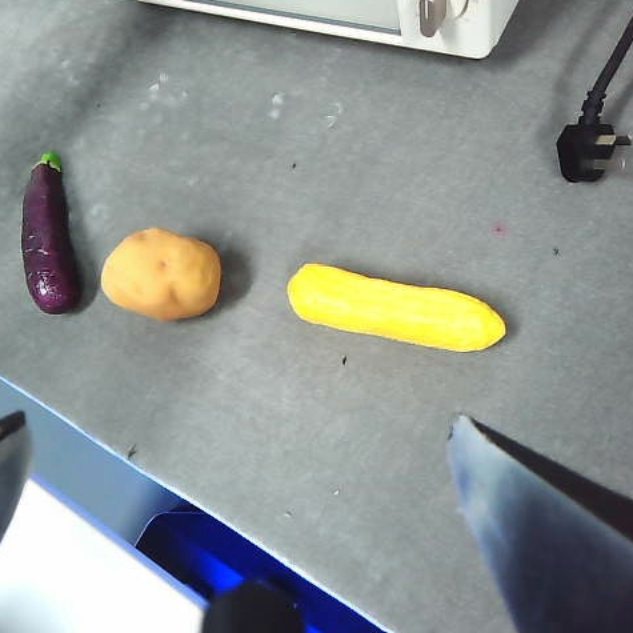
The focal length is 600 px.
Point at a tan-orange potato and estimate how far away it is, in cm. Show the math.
Location: (160, 272)
Edge pixels: (107, 257), (219, 292)
Span in the image = √((219 − 107)² + (292 − 257)²) = 117 px
Physical span ≈ 8.5 cm
Distance = focal length × physical span ÷ span in the image = 600 × 8.5 ÷ 117 = 43.6 cm
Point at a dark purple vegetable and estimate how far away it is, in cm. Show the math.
Location: (49, 237)
Edge pixels: (21, 239), (68, 231)
Span in the image = √((68 − 21)² + (239 − 231)²) = 48 px
Physical span ≈ 3.8 cm
Distance = focal length × physical span ÷ span in the image = 600 × 3.8 ÷ 48 = 47.5 cm
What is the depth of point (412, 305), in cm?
35.9
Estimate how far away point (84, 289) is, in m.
0.490
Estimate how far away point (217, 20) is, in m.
0.551
